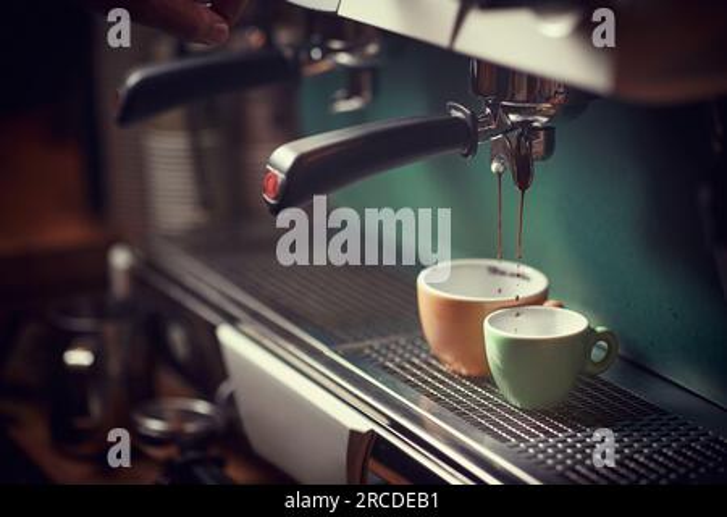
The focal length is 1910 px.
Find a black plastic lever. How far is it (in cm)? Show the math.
Location: (361, 154)
Endpoints: (264, 183), (475, 121)
Span in the image = √((475 - 264)² + (183 - 121)²) = 220 px
Actual span ≈ 11.8 cm
Distance from the camera = focal length × actual span / span in the image = 1910 × 11.8 / 220 = 102.4 cm
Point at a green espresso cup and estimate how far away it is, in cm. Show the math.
Location: (543, 353)
Endpoints: (487, 356), (617, 348)
Span in the image = √((617 - 487)² + (356 - 348)²) = 130 px
Actual span ≈ 7.4 cm
Distance from the camera = focal length × actual span / span in the image = 1910 × 7.4 / 130 = 108.7 cm
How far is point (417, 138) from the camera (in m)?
1.051
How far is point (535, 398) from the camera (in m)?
1.085
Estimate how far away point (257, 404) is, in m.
1.215
